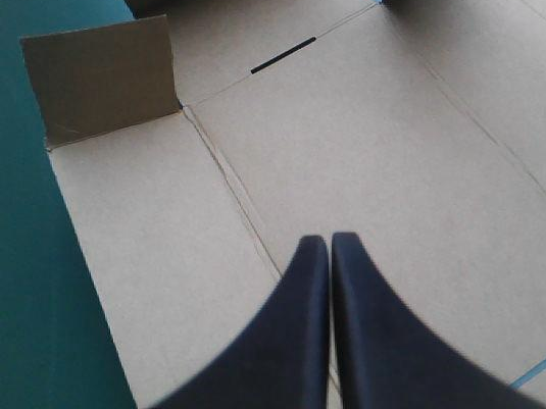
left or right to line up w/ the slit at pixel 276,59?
left
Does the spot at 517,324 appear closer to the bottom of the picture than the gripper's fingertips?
yes
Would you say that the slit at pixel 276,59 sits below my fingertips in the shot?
no
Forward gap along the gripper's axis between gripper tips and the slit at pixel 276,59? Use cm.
around 30.6 cm
